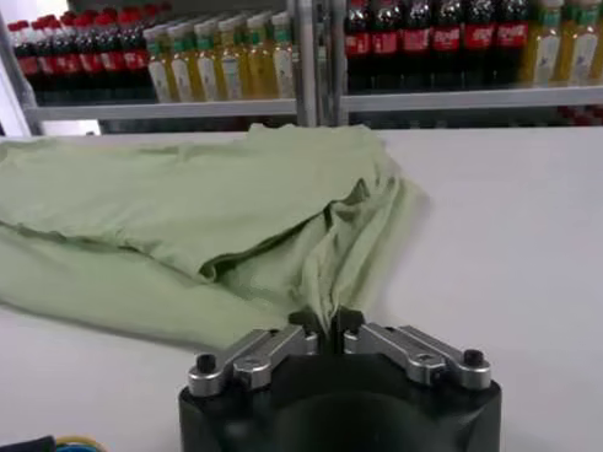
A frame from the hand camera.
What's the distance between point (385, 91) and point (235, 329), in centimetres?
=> About 91 cm, straight-line.
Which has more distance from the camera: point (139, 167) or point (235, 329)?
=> Point (139, 167) is further away.
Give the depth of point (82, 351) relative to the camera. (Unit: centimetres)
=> Depth: 26 cm.
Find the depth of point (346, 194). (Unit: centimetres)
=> 37 cm.
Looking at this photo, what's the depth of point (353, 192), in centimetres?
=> Roughly 38 cm from the viewpoint.
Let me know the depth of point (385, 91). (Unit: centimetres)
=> That's 103 cm.
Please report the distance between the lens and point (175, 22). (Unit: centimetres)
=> Estimated at 117 cm.
